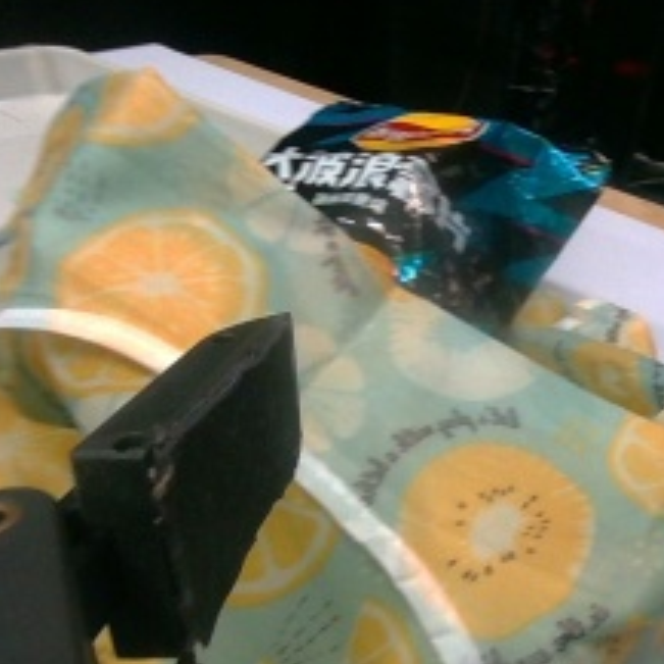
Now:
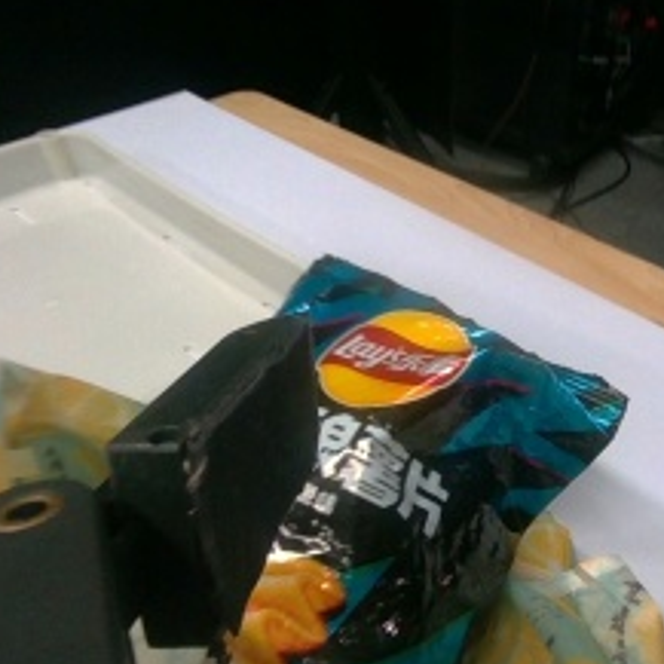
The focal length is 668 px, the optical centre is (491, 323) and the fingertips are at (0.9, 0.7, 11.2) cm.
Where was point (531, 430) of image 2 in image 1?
[530, 198]
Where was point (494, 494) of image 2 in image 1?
[499, 262]
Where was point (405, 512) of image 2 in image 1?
[442, 227]
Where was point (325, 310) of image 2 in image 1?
[345, 117]
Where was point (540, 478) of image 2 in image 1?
[536, 247]
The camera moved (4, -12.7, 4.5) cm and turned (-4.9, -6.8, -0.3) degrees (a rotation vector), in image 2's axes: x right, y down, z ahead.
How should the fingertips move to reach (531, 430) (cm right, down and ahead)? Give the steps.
In image 1: (530, 198)
Lens distortion: small
With the camera's turn undone = (530, 198) rotated by (4.9, 6.8, 0.3) degrees = (613, 136)
Shift in y = 136 - 430 = -294 px
Pixels from centre = 136 - 323 = -187 px
Depth = (focal length · move down - pixels from centre · move ahead) / shift = (668 · (-12.7) - (-187) · 4.5) / (-294) = (-8483.6 - (-841.5)) / (-294) = -7642.1 / (-294) = 26.0 cm
Right of the camera = (x - centre x) · depth / focal length = (531 - 491) · 26.0 / 668 = 1.6 cm
Down from the camera = (y - centre y) · depth / focal length = (430 - 323) · 26.0 / 668 = 4.2 cm
Offset = (right, down, depth) - fingertips = (1.6, 4.2, 26.0) - (0.9, 0.7, 11.2) = (0.7, 3.5, 14.8) cm
Would closing now pinch that exact spot? no
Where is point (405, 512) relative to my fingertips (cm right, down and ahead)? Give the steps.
In image 1: (442, 227)
Lens distortion: small
With the camera's turn undone = (442, 227) rotated by (4.9, 6.8, 0.3) degrees = (522, 168)
Shift in y = 168 - 512 = -344 px
Pixels from centre = 168 - 323 = -155 px
Depth = (focal length · move down - pixels from centre · move ahead) / shift = (668 · (-12.7) - (-155) · 4.5) / (-344) = (-8483.6 - (-697.5)) / (-344) = -7786.1 / (-344) = 22.6 cm
Right of the camera = (x - centre x) · depth / focal length = (405 - 491) · 22.6 / 668 = -2.9 cm
Down from the camera = (y - centre y) · depth / focal length = (512 - 323) · 22.6 / 668 = 6.4 cm
Offset = (right, down, depth) - fingertips = (-2.9, 6.4, 22.6) - (0.9, 0.7, 11.2) = (-3.8, 5.7, 11.4) cm
Would closing now pinch that exact spot? no
